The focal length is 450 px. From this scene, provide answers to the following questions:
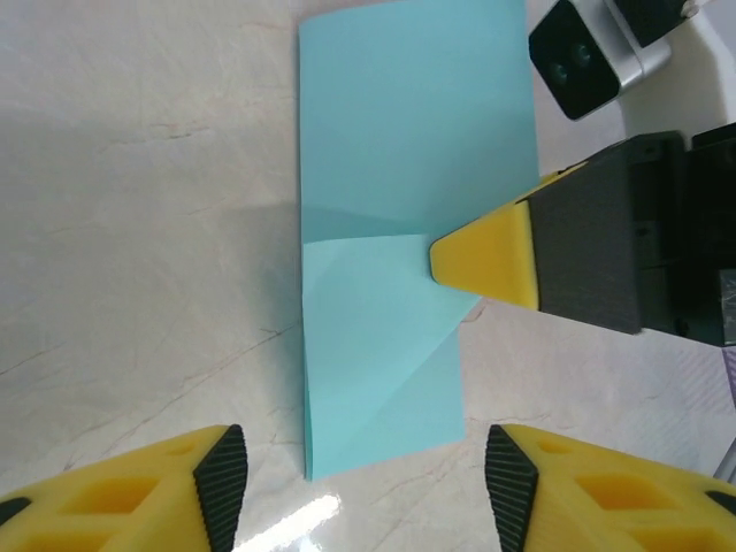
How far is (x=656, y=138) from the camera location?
0.467 ft

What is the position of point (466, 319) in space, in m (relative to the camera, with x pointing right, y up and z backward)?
(0.057, -0.023, -0.246)

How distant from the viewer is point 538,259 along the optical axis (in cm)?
14.3

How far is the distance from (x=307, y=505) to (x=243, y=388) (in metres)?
0.053

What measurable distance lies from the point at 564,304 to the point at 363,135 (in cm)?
10.7

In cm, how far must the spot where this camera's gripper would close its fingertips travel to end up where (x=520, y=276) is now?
8.0

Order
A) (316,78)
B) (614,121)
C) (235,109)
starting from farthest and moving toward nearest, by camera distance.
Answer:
(614,121) → (316,78) → (235,109)

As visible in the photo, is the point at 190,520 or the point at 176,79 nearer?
the point at 190,520

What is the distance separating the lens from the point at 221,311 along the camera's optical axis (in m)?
0.161

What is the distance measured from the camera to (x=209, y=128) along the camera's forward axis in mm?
168

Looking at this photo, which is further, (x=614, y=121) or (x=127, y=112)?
(x=614, y=121)

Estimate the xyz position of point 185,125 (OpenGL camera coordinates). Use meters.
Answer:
(-0.064, 0.055, -0.162)

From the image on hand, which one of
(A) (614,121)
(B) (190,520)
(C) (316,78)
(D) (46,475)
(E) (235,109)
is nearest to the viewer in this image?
(B) (190,520)

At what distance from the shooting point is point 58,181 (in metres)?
0.135

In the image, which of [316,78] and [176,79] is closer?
[176,79]

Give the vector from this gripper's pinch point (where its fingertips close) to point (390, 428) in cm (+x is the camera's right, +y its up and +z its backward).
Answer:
(1.2, -3.0, -10.3)

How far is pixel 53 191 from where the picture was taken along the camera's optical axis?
0.134 metres

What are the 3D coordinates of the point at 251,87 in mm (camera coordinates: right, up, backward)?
(-45, 77, -182)

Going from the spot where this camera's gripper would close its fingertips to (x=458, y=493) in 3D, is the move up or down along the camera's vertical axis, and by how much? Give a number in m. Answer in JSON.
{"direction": "down", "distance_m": 0.072}

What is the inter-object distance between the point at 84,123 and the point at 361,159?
10.2 cm

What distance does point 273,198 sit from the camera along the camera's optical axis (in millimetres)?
181

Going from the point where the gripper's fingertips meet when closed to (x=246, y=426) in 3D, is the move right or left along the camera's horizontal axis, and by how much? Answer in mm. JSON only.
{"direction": "left", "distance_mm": 42}

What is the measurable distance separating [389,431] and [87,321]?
0.124 m

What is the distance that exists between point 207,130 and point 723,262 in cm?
17.5

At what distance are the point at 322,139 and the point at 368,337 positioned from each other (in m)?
0.087

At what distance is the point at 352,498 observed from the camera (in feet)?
0.602

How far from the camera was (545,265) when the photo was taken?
0.468 feet
